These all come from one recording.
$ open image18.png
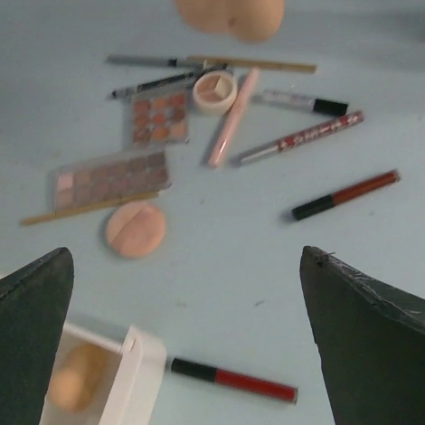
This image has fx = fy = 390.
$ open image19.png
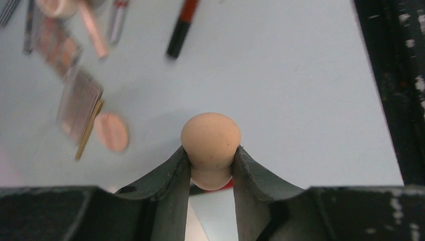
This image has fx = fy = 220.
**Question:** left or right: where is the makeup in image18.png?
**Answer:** right

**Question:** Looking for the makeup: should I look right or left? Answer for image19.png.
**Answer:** left

